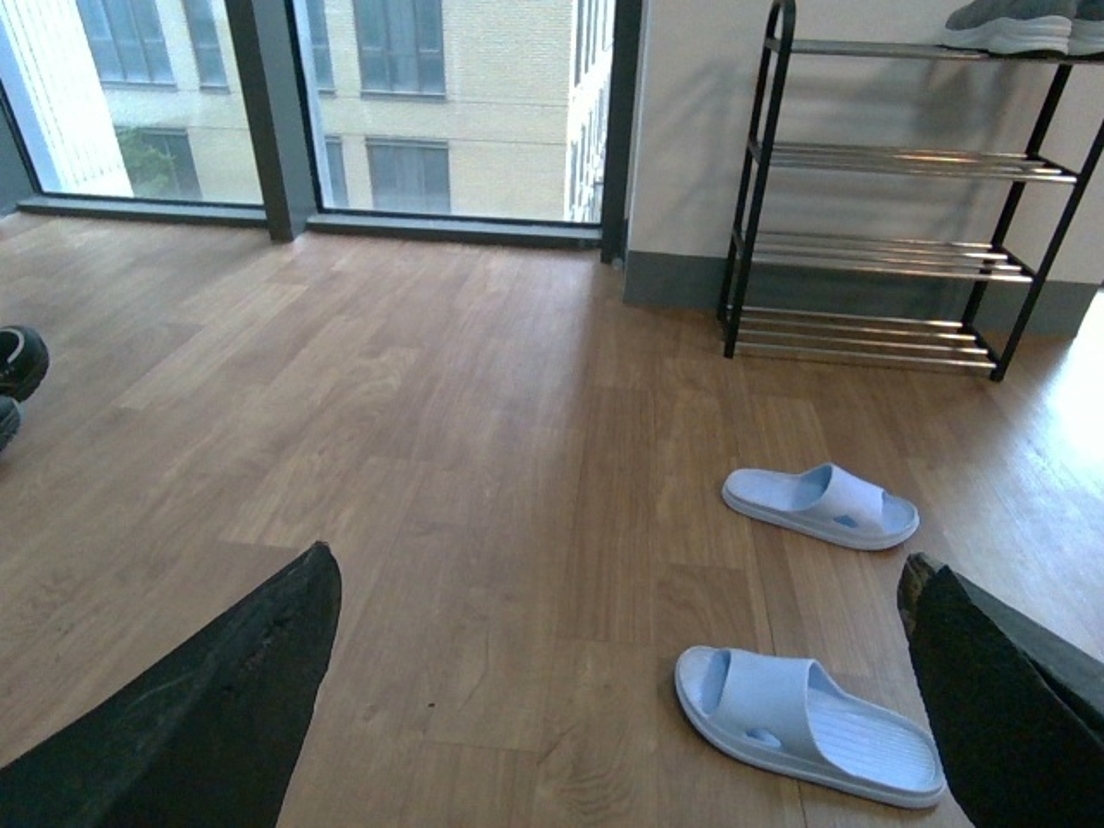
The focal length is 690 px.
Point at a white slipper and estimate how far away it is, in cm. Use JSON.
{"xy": [771, 711], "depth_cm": 61.2}
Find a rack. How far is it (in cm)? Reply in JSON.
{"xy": [940, 345], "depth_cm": 135.0}
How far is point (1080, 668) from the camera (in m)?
0.073
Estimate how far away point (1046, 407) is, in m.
1.146
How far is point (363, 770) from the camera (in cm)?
59.2
